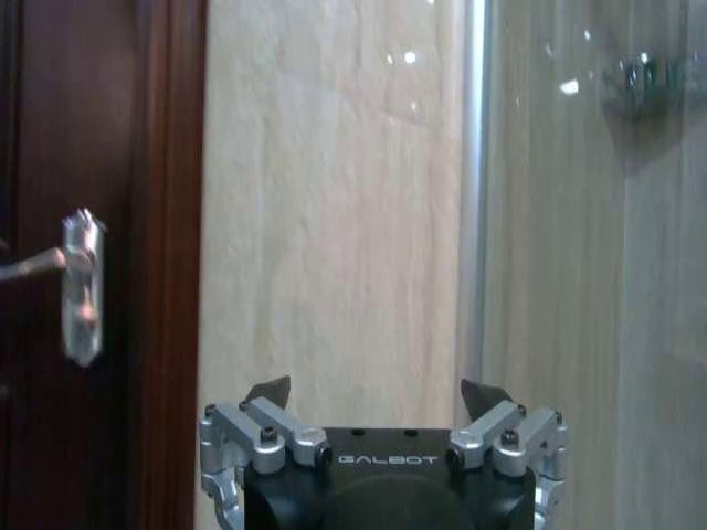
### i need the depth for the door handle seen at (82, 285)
42.4 cm

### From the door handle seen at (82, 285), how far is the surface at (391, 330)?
41.0 cm

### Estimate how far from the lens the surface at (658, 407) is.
107.3 cm

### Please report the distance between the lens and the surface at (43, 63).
41.8 cm

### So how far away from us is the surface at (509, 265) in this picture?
71.4 cm

